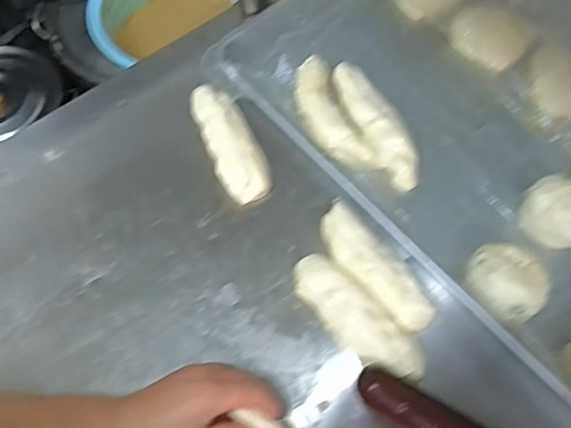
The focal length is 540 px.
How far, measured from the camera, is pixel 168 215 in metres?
0.602

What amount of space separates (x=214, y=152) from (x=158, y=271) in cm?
15.0

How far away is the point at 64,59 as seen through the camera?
1.248 meters

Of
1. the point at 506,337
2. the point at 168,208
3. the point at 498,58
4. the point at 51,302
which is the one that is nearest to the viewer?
the point at 506,337

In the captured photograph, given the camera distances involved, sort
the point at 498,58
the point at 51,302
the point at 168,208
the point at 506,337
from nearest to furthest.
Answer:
the point at 506,337 → the point at 51,302 → the point at 168,208 → the point at 498,58

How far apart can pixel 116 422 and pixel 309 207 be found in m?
0.301

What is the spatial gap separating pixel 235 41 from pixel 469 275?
1.260 ft

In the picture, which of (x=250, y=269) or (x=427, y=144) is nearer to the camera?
(x=250, y=269)

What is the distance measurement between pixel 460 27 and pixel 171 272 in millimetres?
481

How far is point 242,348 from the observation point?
0.534 m

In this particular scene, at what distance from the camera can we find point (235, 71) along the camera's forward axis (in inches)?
24.43

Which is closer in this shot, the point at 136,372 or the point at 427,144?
the point at 136,372

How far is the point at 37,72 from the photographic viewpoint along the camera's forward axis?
1.283 metres

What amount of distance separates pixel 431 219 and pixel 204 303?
263 mm

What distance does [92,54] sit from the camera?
1260mm

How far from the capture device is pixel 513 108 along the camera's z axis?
0.661 m

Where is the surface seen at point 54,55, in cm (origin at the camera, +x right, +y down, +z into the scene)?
(-54.3, -37.1, 125.9)

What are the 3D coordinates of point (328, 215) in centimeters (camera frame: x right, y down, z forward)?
(4.7, 0.2, 57.7)

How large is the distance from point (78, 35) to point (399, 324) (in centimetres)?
105.6

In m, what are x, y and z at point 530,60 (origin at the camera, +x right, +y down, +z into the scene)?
(0.309, -0.194, 0.676)

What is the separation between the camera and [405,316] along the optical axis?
1.716 feet

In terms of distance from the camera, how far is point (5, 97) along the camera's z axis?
1247 mm

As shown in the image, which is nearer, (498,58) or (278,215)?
(278,215)
